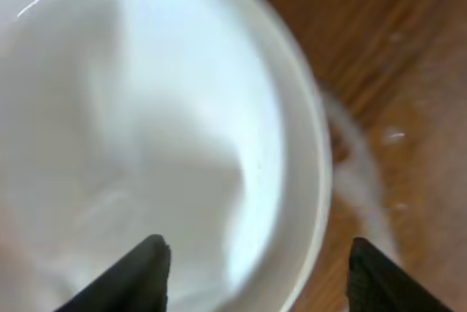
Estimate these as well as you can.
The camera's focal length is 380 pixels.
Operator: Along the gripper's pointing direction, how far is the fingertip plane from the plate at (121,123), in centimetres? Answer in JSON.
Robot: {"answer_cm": 8.5}
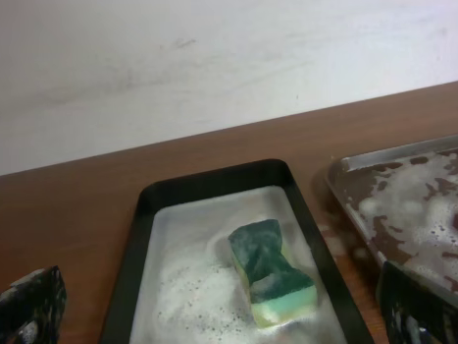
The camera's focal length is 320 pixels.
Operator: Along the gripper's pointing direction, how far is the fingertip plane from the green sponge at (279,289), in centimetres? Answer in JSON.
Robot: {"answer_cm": 11.0}
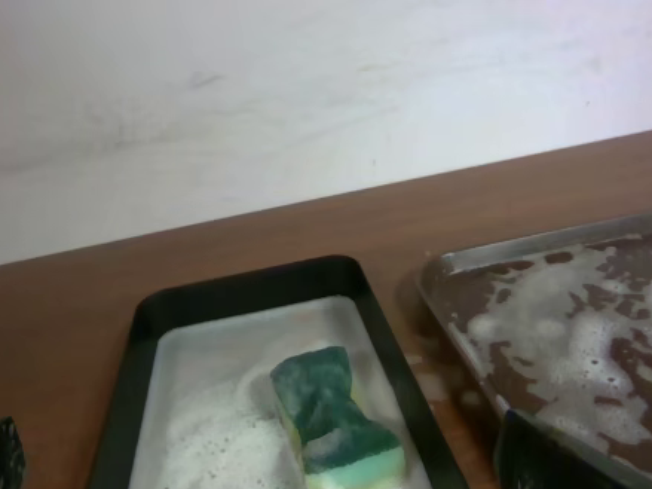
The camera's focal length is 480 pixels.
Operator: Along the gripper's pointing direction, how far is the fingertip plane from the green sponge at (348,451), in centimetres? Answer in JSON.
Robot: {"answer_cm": 11.0}
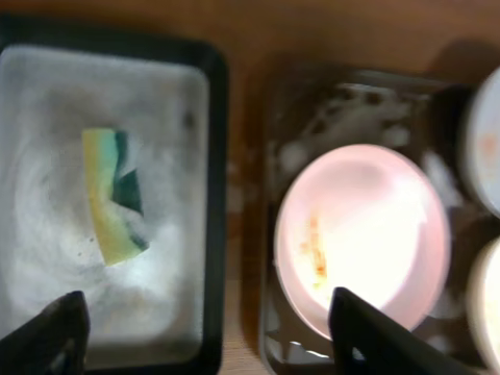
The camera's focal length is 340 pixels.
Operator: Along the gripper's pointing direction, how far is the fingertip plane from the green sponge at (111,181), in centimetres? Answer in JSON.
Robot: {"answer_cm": 13.8}
